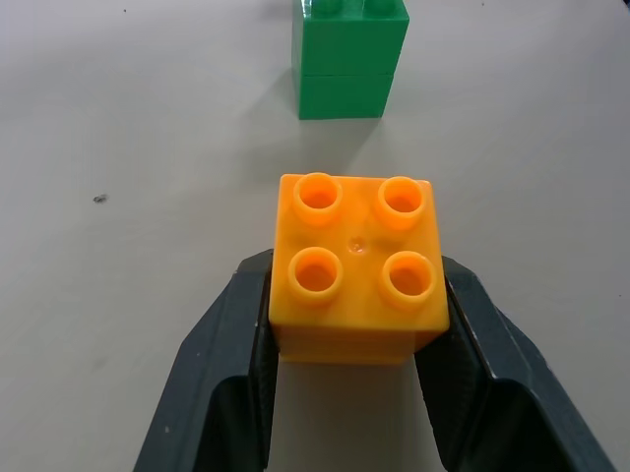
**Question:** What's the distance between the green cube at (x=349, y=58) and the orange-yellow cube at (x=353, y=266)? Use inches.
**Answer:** 3.1 in.

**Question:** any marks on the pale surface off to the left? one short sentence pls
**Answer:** There's a small dark speck on it.

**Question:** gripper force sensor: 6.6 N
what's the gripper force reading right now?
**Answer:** 6.6 N

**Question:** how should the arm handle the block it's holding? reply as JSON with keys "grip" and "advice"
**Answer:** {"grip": "firm, on opposite sides", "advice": "keep it level and don't squeeze harder than needed"}

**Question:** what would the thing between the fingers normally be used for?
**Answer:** building toy structures

